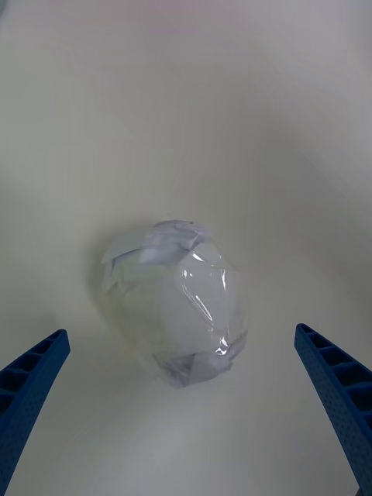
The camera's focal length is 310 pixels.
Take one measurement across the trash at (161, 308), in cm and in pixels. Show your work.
True size ≈ 6.4 cm
Opposite edges: (124, 340), (223, 257)
Apparent size = sqrt((223 - 124)^2 + (340 - 257)^2) = 129 px
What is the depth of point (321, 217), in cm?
24.4
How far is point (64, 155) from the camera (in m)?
0.19
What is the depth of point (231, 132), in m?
0.23
